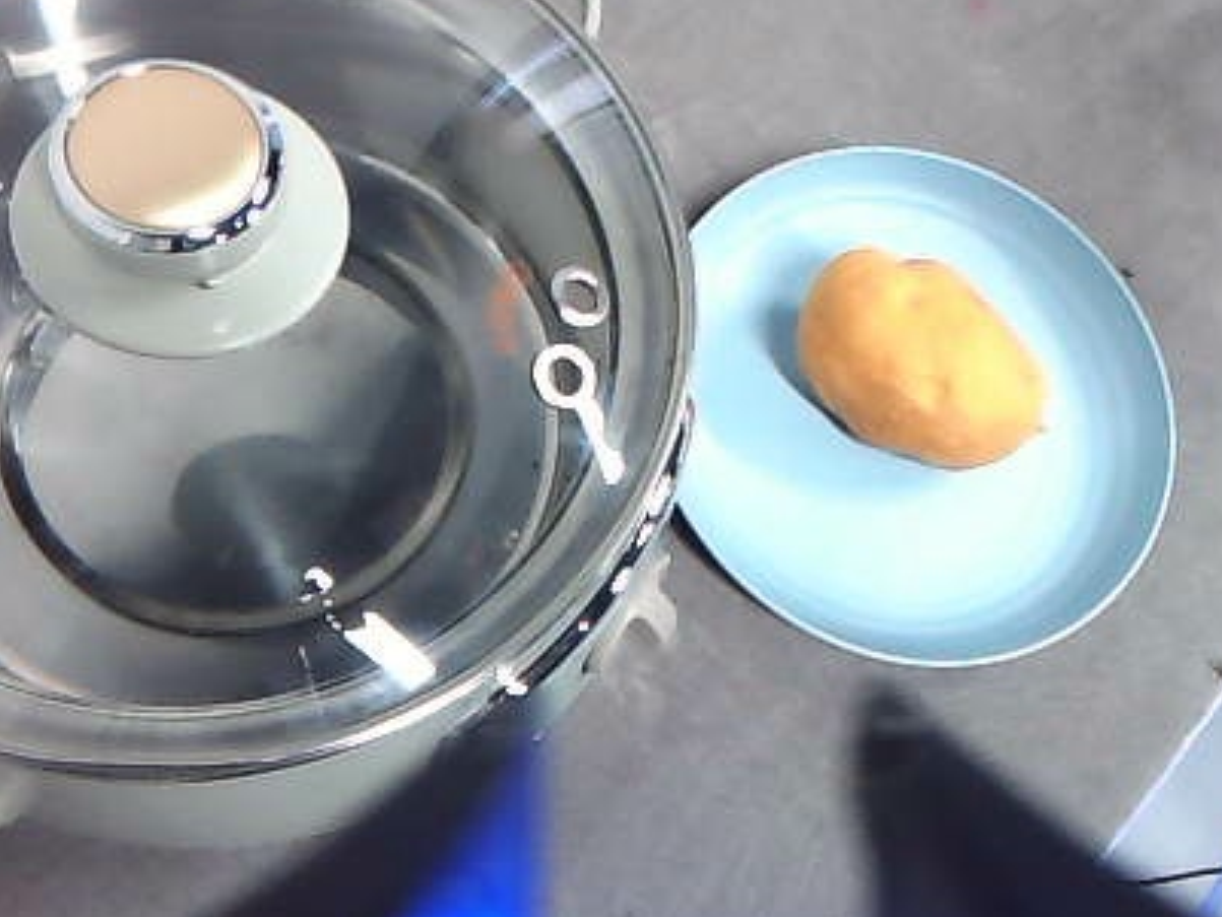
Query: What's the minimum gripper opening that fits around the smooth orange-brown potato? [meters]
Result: 0.063
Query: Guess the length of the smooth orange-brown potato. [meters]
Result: 0.089
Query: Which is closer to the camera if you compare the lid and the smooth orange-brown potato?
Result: lid
